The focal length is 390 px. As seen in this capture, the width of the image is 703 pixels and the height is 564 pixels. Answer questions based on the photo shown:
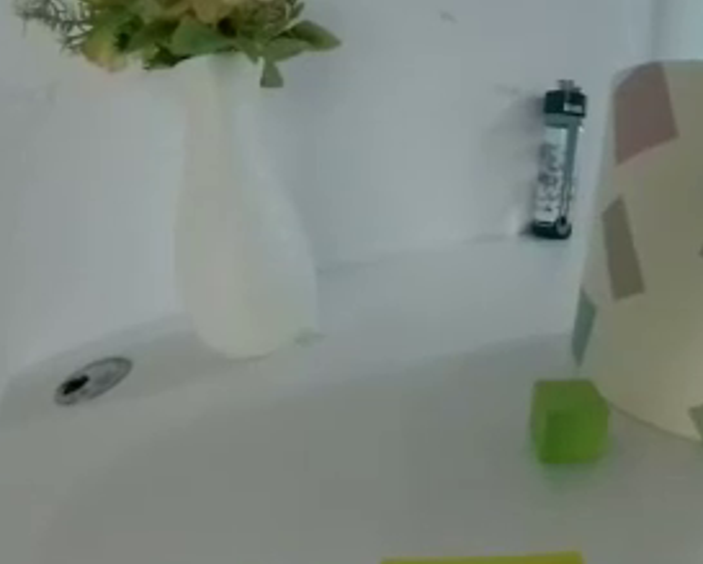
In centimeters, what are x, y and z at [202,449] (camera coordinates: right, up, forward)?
(-8.6, -8.6, 20.6)

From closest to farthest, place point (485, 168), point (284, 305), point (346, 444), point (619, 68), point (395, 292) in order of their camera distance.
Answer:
point (346, 444)
point (284, 305)
point (395, 292)
point (485, 168)
point (619, 68)

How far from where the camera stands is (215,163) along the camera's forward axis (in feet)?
0.891

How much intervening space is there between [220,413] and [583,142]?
30.07 inches

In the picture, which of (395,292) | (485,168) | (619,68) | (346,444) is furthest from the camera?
(619,68)

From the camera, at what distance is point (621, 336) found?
175 mm

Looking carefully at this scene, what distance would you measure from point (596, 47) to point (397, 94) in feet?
1.526

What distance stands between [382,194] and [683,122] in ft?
1.273

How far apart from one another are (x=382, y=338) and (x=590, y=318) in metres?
0.156

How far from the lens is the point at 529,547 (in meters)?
0.113

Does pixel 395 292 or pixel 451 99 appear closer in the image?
pixel 395 292

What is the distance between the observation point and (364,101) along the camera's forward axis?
0.465 metres

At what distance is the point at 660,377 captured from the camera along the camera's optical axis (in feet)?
0.501

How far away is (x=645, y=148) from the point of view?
0.505ft

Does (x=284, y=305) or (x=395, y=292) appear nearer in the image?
(x=284, y=305)

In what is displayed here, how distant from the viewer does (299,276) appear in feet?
1.040

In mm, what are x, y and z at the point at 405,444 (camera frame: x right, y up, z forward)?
(24, -81, 184)

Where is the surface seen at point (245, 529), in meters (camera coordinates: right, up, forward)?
(-0.052, -0.101, 0.150)

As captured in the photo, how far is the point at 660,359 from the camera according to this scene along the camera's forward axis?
15.3cm

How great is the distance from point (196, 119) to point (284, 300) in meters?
0.136

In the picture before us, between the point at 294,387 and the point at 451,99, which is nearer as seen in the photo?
the point at 294,387

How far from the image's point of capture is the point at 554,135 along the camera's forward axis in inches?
22.61

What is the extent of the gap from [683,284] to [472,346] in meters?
0.157
